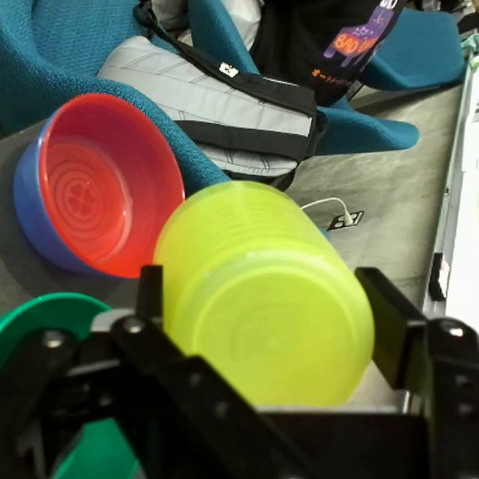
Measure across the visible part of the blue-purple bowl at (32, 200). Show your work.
Real size ≈ 11.8 cm
Opposite edges: (56, 265), (138, 110)
Size in pixels = √((138 − 56)² + (265 − 110)²) = 175 px
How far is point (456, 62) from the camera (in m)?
2.431
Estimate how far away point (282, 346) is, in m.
0.138
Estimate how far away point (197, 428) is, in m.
0.081
